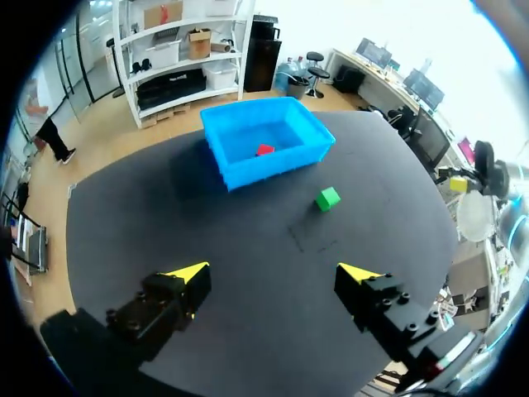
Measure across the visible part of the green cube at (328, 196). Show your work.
Actual size ~ 4.5 cm
Opposite edges: (317, 206), (336, 191)
Size in the image = sqrt((336 - 317)**2 + (206 - 191)**2) = 24 px
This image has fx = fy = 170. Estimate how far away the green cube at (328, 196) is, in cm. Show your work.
Distance = focal length * actual size / size in the image = 170 * 4.5 / 24 = 31.9 cm
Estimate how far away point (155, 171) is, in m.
0.293
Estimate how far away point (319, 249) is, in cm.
28.0
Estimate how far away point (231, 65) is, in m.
1.339
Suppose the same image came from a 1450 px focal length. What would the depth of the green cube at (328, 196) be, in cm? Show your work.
Distance = focal length * actual size / size in the image = 1450 * 4.5 / 24 = 271.9 cm
